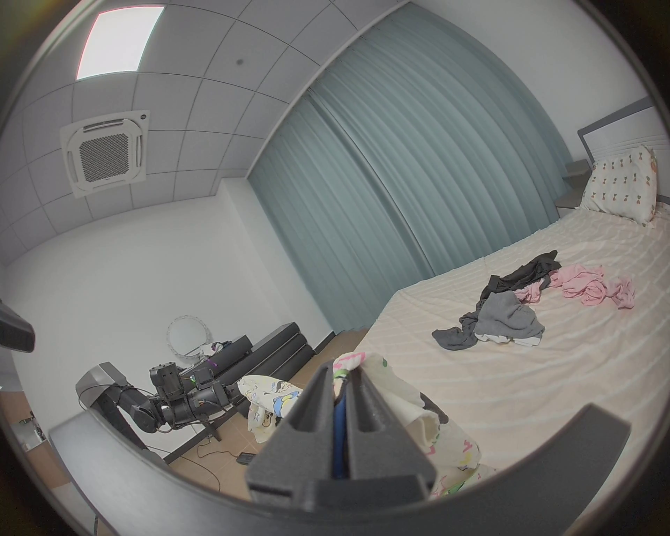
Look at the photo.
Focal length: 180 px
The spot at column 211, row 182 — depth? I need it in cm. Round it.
227 cm from the camera.

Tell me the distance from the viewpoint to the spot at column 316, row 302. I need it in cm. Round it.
I'd estimate 265 cm.

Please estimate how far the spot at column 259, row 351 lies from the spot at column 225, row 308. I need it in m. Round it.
About 0.74 m, straight-line.

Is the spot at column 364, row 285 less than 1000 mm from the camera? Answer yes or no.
No.

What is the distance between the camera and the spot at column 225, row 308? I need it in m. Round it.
The spot at column 225, row 308 sits about 2.10 m away.

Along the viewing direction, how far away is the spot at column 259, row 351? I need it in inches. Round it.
It's about 73 in away.

